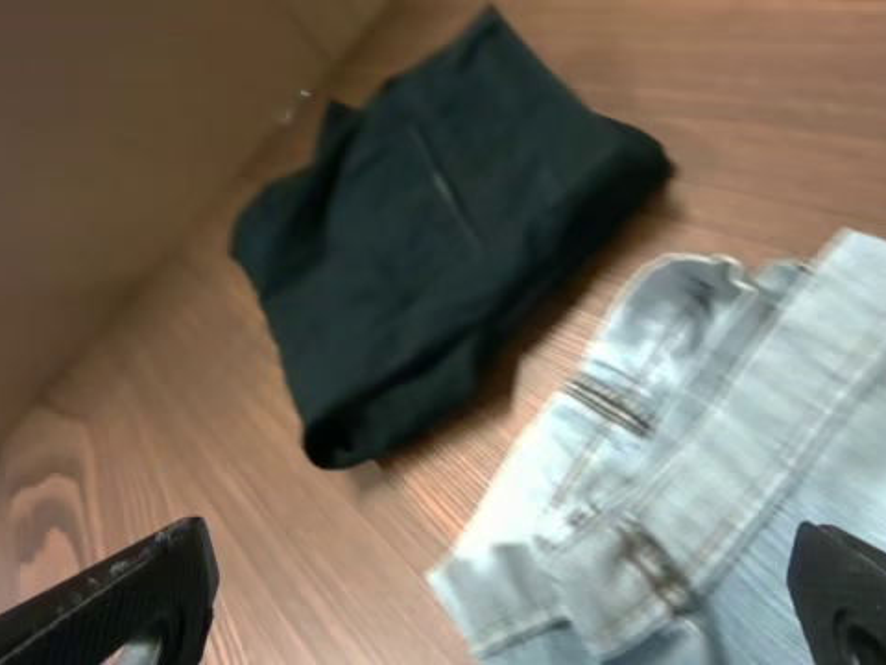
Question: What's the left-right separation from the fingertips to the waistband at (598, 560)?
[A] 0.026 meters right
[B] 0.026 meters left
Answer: [A] 0.026 meters right

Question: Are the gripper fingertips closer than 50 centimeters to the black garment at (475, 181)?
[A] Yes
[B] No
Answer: [A] Yes

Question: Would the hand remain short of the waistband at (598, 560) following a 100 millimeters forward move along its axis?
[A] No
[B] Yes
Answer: [A] No

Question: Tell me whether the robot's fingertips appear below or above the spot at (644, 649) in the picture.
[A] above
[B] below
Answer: [A] above

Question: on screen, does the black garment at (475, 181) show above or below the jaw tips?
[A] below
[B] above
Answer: [B] above

